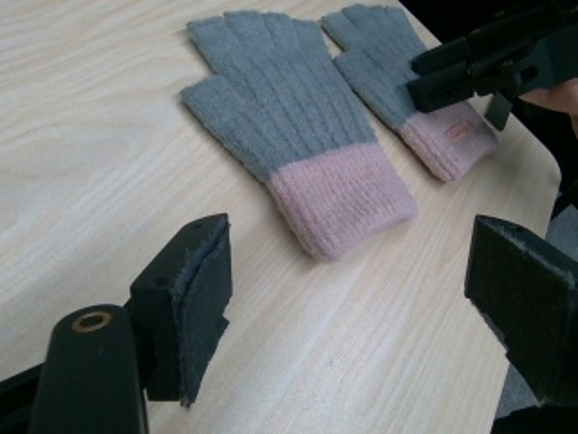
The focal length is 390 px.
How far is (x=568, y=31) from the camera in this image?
0.19 m

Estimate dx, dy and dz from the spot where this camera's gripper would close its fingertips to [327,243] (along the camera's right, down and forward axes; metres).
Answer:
(0.001, 0.005, 0.071)

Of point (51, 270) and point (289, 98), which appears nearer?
point (51, 270)

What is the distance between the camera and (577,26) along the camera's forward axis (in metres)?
0.19

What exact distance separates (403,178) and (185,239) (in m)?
0.19

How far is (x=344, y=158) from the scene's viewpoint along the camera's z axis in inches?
8.47

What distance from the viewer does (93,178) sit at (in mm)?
174

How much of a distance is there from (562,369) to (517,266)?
0.068 ft

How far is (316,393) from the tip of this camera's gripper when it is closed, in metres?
0.09

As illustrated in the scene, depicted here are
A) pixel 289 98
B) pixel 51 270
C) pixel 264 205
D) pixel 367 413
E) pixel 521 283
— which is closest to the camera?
pixel 521 283

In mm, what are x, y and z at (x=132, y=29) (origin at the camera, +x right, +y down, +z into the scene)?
(-83, -100, 215)

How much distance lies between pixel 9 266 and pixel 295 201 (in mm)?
115

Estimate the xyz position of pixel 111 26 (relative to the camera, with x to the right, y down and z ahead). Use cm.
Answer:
(-9.2, -9.9, 21.0)

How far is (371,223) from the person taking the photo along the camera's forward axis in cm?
19.7

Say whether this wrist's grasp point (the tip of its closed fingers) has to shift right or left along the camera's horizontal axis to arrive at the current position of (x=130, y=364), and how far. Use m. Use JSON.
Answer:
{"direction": "left", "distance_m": 0.040}

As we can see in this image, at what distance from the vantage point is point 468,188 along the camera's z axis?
272mm

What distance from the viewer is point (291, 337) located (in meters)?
0.18

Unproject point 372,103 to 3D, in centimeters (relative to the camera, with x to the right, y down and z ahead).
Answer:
(5.6, -7.4, 25.5)

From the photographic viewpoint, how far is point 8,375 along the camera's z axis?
13.6 cm

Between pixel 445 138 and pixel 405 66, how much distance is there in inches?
2.62

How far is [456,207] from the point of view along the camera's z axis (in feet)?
0.85

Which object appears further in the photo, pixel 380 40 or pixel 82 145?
pixel 380 40

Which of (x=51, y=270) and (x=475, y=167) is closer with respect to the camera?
(x=51, y=270)

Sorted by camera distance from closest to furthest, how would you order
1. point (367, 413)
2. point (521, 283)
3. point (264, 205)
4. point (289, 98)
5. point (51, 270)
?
point (521, 283)
point (51, 270)
point (367, 413)
point (264, 205)
point (289, 98)

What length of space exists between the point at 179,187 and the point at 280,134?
0.06 m

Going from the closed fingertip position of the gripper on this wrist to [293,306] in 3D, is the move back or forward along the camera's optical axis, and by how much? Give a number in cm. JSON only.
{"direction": "forward", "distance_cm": 7.2}

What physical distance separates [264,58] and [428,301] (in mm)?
170
